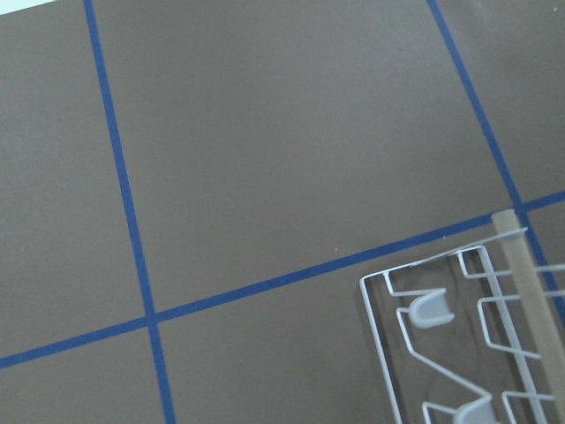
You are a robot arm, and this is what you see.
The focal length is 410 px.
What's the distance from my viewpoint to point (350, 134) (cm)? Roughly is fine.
It's about 46 centimetres away.
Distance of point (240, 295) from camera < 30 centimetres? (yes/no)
No
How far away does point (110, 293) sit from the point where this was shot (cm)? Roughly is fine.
42 centimetres or so.
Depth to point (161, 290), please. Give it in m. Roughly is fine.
Close to 0.42 metres.
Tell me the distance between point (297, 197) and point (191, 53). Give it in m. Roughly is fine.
approx 0.21 metres
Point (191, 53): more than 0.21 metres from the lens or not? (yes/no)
Yes
